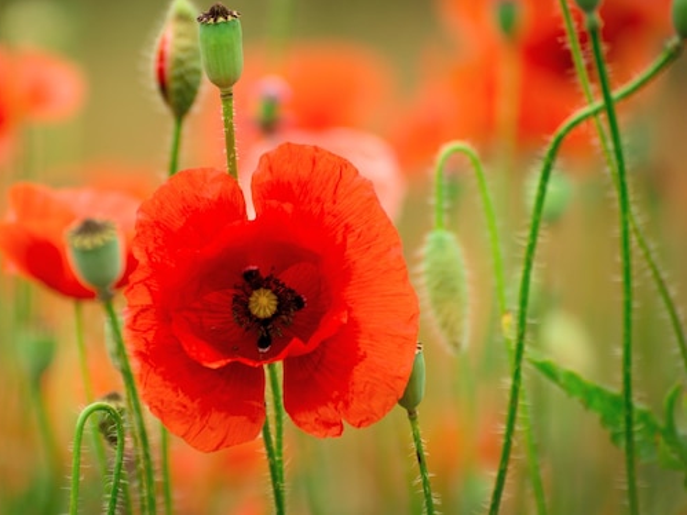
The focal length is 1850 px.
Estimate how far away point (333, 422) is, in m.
0.310
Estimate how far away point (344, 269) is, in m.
0.316
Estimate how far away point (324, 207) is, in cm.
31.6
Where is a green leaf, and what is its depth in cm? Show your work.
Pixel: (614, 417)
Edge pixels: (529, 360), (686, 463)
Span in the image = √((686 − 529)² + (463 − 360)²) = 188 px
Physical span ≈ 3.6 cm
Depth = focal length × physical span ÷ span in the image = 1850 × 3.6 ÷ 188 = 35.4 cm
